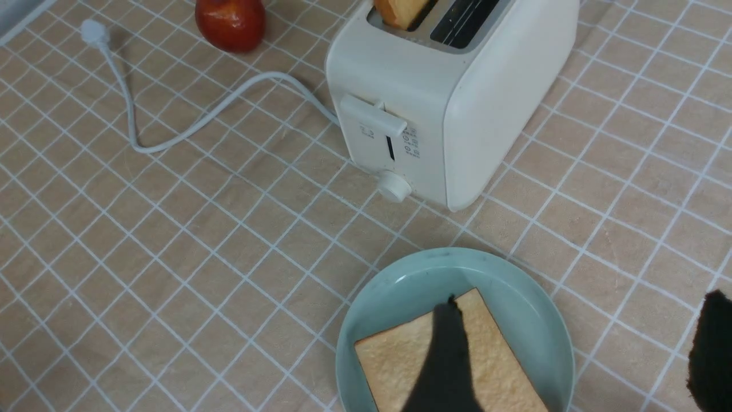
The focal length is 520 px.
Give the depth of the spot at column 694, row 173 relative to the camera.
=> 476 millimetres.
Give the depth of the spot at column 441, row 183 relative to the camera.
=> 431 millimetres.
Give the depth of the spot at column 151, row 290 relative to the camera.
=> 521 millimetres.
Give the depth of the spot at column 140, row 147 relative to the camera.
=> 614 millimetres.
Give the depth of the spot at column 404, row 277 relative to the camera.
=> 466 millimetres.
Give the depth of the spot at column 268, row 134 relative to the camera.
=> 591 millimetres.
